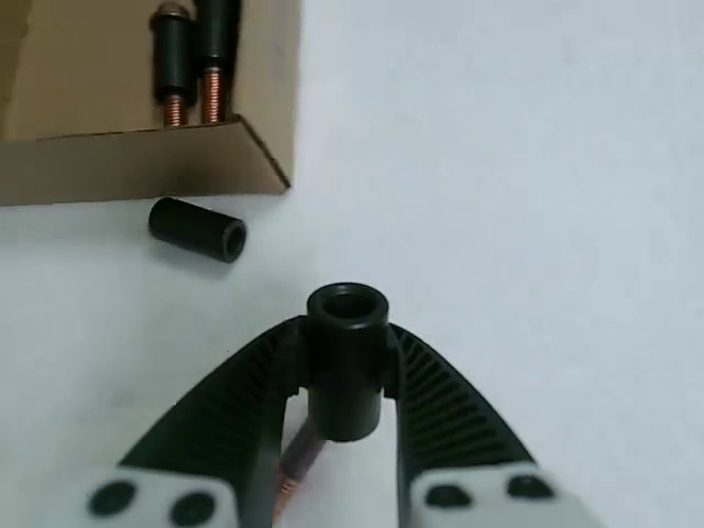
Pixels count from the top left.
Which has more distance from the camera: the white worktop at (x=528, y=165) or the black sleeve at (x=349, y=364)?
The white worktop
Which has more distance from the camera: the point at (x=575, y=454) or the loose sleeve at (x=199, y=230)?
The loose sleeve at (x=199, y=230)
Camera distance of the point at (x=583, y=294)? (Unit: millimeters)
173 millimeters
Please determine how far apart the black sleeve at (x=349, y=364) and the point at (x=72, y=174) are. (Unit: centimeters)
14.9 centimeters
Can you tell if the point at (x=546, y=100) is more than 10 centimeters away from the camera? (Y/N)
Y
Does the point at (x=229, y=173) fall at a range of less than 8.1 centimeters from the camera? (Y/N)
N
